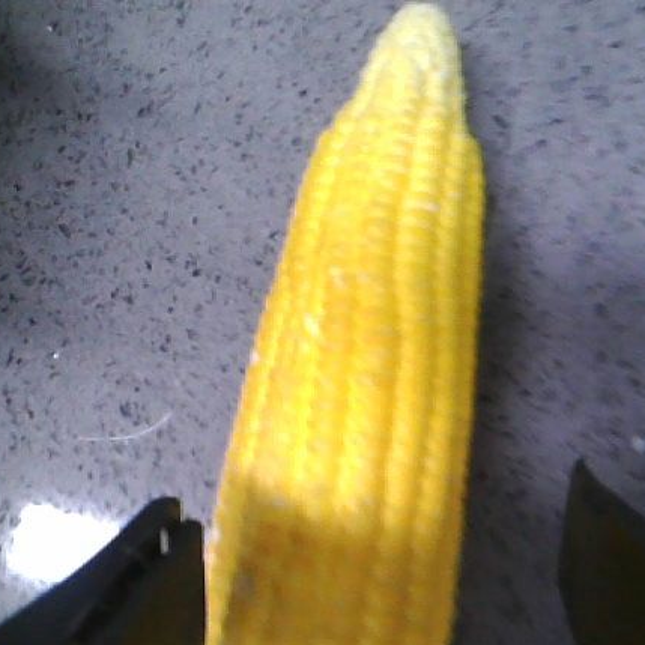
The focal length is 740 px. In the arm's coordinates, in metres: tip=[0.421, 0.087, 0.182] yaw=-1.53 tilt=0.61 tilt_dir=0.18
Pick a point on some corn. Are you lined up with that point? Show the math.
Corn: at (361, 436)
Spot straight below the gripper: (390, 544)
Gap right in the image: about -0.004 m
Gap up in the image: about 0.019 m
Image right, in the arm's axes = (cos(yaw), sin(yaw)) = (cos(-1.53), sin(-1.53)) = (0.041, -0.999)
Image up, in the arm's axes = (-sin(yaw), cos(yaw)) = (0.999, 0.041)
Move = gap right * image right + gap up * image up = -0.004 * (0.041, -0.999) + 0.019 * (0.999, 0.041) = (0.019, 0.005) m
New position = tip + move = (0.421, 0.087) + (0.019, 0.005) = (0.440, 0.092) m
Length of the move = sqrt(0.019^2 + 0.005^2) = 0.01965 m
Lined up (within 0.02 m)? 0.01965 < 0.02, so yes
